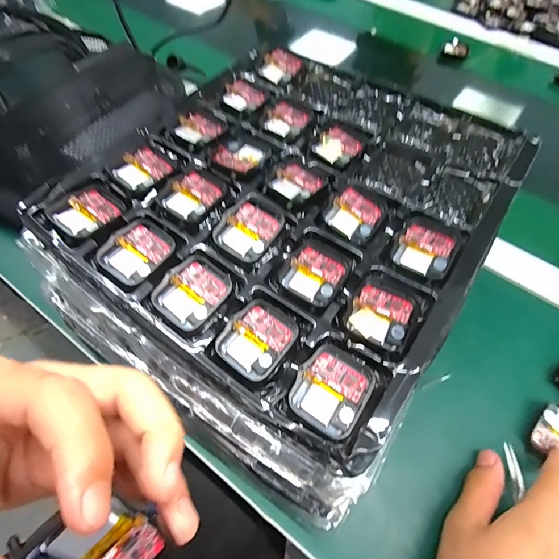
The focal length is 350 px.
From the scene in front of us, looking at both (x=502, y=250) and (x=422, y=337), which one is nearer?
(x=422, y=337)

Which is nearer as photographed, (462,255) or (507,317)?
(462,255)

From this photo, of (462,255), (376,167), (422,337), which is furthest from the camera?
(376,167)

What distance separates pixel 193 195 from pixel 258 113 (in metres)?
0.108

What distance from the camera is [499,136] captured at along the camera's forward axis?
28.0 cm

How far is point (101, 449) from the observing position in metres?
0.110

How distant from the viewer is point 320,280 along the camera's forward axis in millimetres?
223

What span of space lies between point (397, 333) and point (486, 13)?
71.3 centimetres

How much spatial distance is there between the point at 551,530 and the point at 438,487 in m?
0.070

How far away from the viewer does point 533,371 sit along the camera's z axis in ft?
0.973

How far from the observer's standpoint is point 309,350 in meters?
0.198

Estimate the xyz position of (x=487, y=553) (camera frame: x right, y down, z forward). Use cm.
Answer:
(12.1, 16.0, 20.3)

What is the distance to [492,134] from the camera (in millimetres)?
282

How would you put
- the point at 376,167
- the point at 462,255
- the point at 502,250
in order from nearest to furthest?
the point at 462,255
the point at 376,167
the point at 502,250

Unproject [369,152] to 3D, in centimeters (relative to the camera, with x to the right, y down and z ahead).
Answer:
(7.3, -10.3, 28.2)

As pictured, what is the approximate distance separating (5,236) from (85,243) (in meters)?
0.241

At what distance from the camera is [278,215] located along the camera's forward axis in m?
0.239

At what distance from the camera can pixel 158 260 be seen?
22.7cm

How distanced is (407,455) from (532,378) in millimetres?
129

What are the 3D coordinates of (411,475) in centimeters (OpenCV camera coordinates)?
(9.8, 14.6, 26.0)

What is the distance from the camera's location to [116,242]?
229 millimetres

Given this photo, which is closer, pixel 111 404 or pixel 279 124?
pixel 111 404
